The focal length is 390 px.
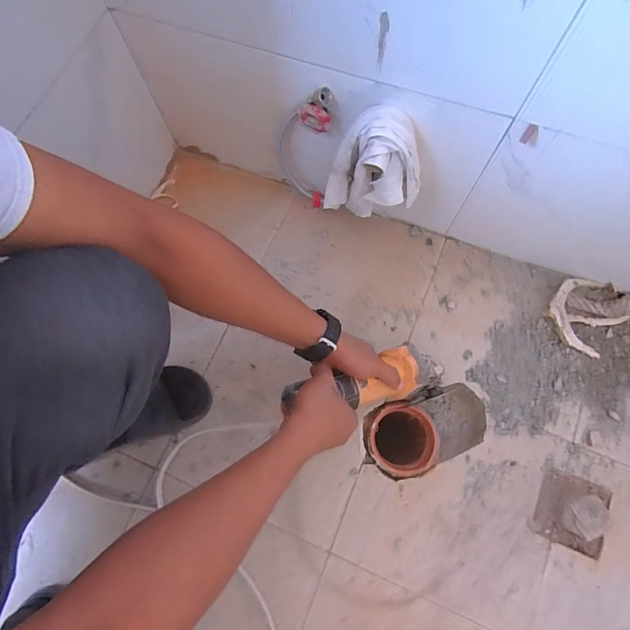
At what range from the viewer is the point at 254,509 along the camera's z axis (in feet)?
1.15

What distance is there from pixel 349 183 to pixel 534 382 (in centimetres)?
45.5

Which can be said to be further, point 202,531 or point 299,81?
point 299,81

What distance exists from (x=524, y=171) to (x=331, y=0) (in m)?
0.33

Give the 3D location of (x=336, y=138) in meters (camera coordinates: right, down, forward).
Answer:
(0.035, -0.286, 0.639)

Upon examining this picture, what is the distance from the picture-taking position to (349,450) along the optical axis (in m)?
0.64

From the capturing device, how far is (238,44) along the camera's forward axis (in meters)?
0.53

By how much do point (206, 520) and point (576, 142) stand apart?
57.5 cm

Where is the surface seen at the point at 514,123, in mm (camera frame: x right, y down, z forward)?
(242, -233, 477)

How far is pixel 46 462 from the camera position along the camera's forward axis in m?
0.32

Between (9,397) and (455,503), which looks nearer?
(9,397)

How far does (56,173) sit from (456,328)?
0.62 m

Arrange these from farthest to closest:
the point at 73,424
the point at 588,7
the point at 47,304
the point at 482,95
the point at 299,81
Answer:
the point at 299,81, the point at 482,95, the point at 588,7, the point at 73,424, the point at 47,304

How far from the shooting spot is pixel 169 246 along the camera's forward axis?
1.202 ft

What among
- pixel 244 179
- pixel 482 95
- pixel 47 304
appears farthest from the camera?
pixel 244 179

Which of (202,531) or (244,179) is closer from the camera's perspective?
(202,531)

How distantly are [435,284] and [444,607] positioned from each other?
507 mm

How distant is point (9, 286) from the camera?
0.862 feet

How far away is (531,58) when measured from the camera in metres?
0.41

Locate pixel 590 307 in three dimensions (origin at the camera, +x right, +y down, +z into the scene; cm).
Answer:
(49.2, -1.3, 70.2)

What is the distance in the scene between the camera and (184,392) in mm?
635

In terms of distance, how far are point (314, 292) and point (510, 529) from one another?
494 millimetres

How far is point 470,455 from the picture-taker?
0.64 metres
